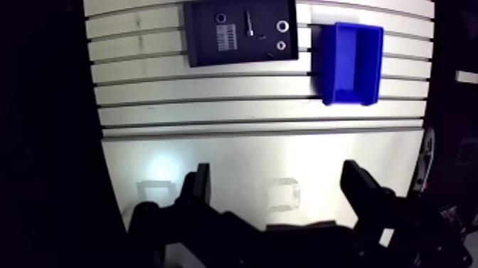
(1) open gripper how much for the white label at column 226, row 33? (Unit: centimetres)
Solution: 3.8 centimetres.
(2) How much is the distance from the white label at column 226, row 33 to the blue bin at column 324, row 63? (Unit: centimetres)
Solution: 20.4 centimetres.
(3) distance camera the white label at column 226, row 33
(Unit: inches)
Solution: 19.7 inches.
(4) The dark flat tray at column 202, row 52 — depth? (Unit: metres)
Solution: 0.514 metres.
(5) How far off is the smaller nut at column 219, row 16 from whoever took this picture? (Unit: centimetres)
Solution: 48.0 centimetres.
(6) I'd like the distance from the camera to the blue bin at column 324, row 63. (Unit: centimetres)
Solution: 51.3 centimetres.
